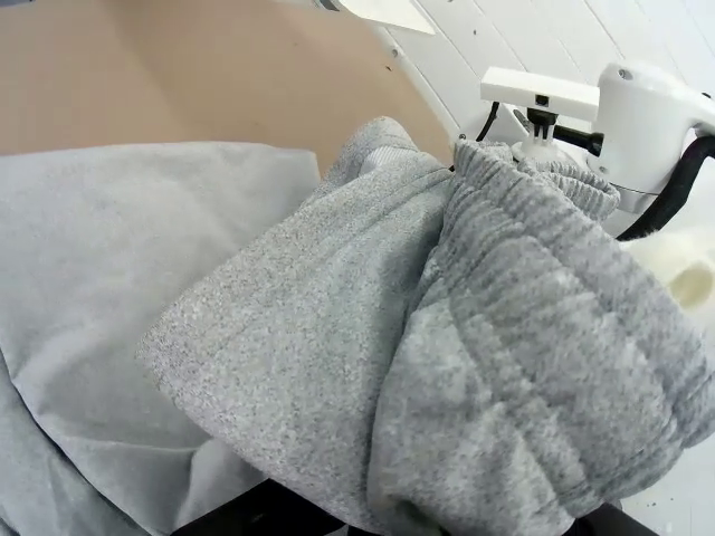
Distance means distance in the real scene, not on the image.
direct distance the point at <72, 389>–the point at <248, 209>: 0.193m
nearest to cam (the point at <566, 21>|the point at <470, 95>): the point at <566, 21>
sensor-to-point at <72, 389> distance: 0.175m
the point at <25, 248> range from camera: 0.178m
